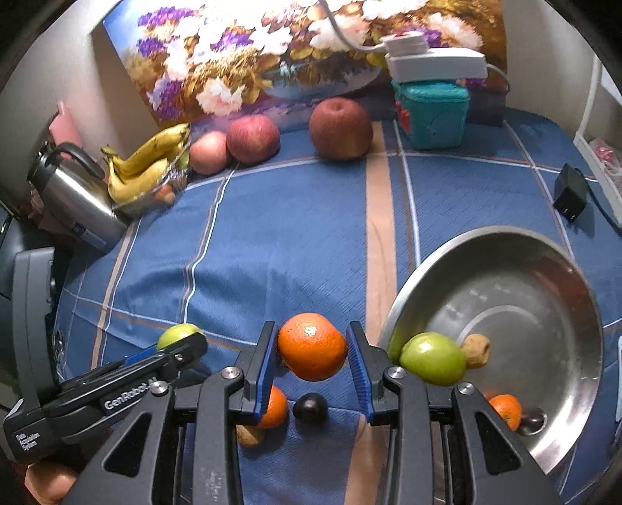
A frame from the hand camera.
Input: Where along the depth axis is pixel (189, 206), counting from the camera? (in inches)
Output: 12.7
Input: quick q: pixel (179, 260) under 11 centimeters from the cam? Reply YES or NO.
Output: NO
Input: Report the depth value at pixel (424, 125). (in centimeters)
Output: 21.5
